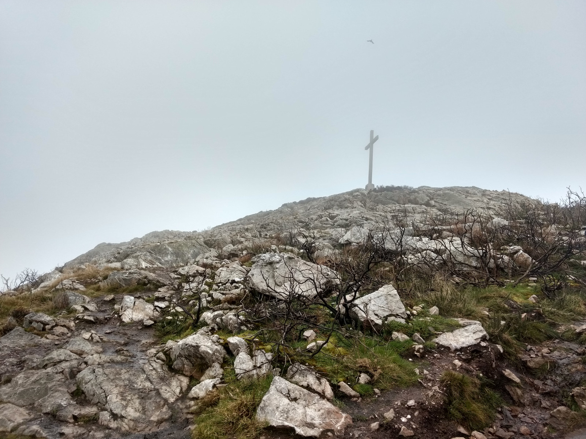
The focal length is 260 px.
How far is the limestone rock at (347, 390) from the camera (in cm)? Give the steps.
Edge pixels: (339, 382), (358, 397)
Real size ≈ 30.1 cm
Size in the image = √((358 - 339)² + (397 - 382)²) = 24 px
Distance = focal length × real size / size in the image = 260 × 30.1 / 24 = 326.1 cm
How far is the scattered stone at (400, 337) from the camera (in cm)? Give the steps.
Edge pixels: (391, 334), (409, 339)
Real size ≈ 30.0 cm
Size in the image = √((409 - 391)² + (339 - 334)²) = 19 px
Distance = focal length × real size / size in the image = 260 × 30.0 / 19 = 410.5 cm
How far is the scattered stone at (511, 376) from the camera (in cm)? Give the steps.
Edge pixels: (502, 370), (520, 384)
Real size ≈ 31.0 cm
Size in the image = √((520 - 502)² + (384 - 370)²) = 23 px
Distance = focal length × real size / size in the image = 260 × 31.0 / 23 = 350.4 cm
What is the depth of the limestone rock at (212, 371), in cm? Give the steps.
Edge pixels: (200, 378), (222, 373)
Real size ≈ 33.1 cm
Size in the image = √((222 - 200)² + (378 - 373)²) = 23 px
Distance = focal length × real size / size in the image = 260 × 33.1 / 23 = 374.2 cm
